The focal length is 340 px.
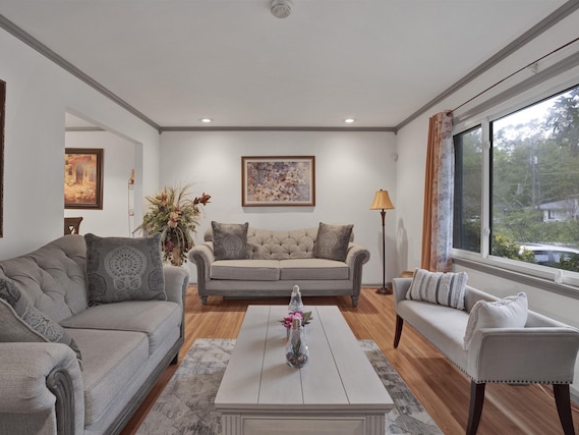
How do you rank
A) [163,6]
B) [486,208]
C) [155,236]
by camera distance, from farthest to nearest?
[486,208], [155,236], [163,6]

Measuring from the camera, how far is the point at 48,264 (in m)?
2.22

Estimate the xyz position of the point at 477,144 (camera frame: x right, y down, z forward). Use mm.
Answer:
(1896, -739, 3502)

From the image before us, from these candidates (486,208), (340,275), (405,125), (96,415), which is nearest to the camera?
(96,415)

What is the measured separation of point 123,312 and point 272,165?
3620 mm

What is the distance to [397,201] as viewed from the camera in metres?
5.48

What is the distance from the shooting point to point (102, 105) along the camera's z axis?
3677 millimetres

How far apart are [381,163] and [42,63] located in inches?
176

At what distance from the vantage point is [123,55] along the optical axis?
9.56ft

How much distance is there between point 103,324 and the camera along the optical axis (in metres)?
2.01

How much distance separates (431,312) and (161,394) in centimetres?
198

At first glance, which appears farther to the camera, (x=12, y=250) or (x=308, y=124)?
(x=308, y=124)

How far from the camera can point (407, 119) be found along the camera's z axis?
4.98 metres

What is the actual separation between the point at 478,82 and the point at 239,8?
234cm

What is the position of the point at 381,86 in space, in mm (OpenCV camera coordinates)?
(979, -1407, 3692)

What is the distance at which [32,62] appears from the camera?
2.63m

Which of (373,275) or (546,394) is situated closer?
(546,394)

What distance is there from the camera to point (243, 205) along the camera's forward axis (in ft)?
17.7

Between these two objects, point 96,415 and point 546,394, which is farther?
point 546,394

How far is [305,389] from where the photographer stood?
1457 millimetres

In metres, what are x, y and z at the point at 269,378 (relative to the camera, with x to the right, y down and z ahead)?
(-0.09, 0.73, 1.55)

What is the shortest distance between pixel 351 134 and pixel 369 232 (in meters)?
1.59

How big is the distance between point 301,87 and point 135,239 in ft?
7.63
